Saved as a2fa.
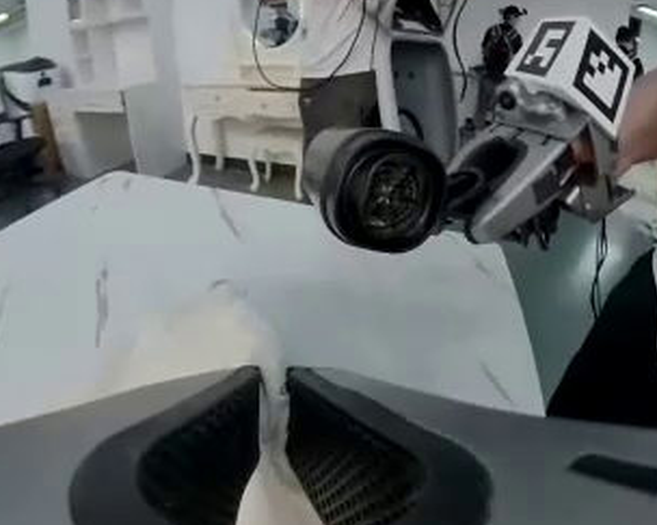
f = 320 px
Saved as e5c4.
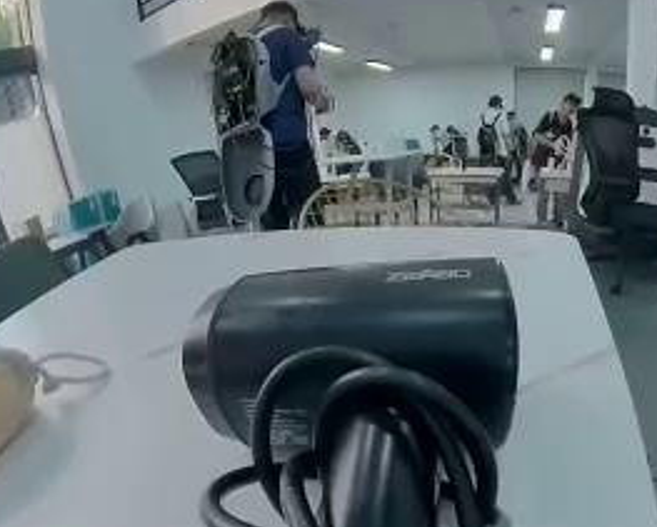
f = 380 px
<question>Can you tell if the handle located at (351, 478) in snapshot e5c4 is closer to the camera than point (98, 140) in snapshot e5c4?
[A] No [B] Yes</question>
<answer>[B]</answer>
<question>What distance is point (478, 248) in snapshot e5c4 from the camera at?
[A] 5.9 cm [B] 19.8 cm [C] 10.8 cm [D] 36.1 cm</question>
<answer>[D]</answer>
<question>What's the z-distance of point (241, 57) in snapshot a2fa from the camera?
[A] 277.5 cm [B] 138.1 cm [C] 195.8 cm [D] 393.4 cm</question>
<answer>[C]</answer>
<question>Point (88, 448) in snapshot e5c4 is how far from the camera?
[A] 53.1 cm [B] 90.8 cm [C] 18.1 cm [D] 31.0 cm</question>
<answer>[C]</answer>
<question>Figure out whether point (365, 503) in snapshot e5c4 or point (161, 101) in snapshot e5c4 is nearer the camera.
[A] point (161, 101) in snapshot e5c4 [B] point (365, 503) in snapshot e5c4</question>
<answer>[B]</answer>
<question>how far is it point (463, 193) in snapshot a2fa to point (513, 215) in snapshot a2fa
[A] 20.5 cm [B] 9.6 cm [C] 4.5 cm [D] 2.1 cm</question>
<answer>[C]</answer>
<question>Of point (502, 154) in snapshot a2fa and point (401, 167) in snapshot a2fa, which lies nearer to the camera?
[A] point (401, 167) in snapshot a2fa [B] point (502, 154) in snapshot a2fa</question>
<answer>[A]</answer>
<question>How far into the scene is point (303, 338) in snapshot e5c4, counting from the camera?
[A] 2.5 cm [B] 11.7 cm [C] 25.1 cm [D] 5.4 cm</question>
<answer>[B]</answer>
